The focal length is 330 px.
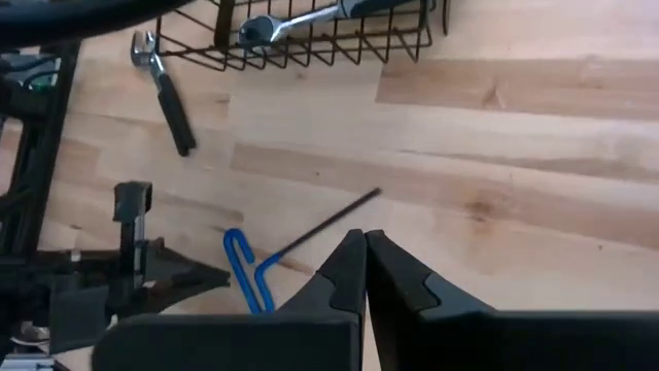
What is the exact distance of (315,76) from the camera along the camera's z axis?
0.35 metres

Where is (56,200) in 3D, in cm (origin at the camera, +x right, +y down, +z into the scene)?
(-45.3, 2.4, 53.3)

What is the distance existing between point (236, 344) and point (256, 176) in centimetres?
34.3

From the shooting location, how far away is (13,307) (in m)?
0.26

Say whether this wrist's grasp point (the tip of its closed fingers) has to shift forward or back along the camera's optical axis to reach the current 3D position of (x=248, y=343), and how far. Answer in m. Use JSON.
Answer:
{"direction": "back", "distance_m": 0.074}

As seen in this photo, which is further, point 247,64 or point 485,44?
point 247,64

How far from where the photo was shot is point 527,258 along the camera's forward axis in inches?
10.02

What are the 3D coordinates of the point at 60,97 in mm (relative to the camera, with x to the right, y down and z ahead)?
(-441, -141, 527)

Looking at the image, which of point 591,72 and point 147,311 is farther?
point 147,311

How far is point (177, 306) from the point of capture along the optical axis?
1.307ft

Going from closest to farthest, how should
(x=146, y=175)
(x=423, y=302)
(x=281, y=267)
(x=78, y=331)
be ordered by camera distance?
(x=423, y=302), (x=78, y=331), (x=281, y=267), (x=146, y=175)

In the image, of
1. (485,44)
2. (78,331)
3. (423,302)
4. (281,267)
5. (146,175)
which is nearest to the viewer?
(423,302)

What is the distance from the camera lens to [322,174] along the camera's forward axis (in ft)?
1.10

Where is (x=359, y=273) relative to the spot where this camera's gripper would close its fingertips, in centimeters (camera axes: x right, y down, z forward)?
(-0.5, 0.1, -3.6)

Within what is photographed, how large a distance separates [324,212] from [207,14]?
30.3 cm

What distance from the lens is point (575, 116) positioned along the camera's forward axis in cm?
25.1

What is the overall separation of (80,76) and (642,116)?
27.90 inches

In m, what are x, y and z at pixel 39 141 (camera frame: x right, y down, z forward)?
(-0.476, -0.070, 0.529)

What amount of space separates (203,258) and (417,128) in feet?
0.92

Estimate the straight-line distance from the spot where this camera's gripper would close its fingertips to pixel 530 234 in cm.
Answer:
20.3

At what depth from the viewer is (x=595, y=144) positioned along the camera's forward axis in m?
0.24

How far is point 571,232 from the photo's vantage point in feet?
0.80

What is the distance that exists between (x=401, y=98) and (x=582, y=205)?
168 millimetres

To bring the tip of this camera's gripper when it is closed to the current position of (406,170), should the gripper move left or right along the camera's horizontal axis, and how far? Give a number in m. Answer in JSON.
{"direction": "right", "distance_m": 0.052}

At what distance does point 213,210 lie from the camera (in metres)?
0.39

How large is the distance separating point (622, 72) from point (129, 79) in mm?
568

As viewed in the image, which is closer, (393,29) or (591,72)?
(591,72)
